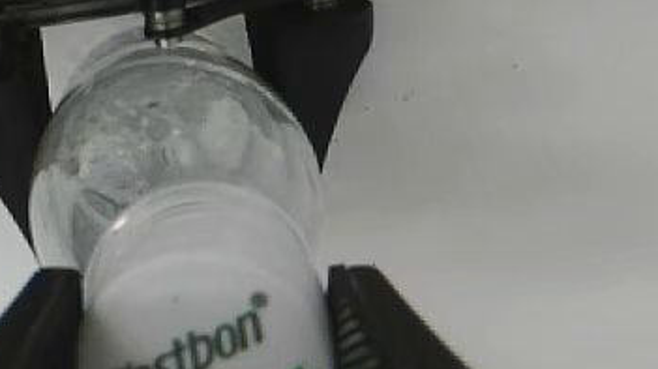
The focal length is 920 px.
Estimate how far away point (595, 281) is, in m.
0.296
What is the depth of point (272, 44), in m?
0.201
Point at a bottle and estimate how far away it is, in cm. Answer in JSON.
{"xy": [156, 111], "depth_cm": 16.4}
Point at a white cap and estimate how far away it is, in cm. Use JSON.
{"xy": [205, 343], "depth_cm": 9.7}
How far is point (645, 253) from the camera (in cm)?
29.6
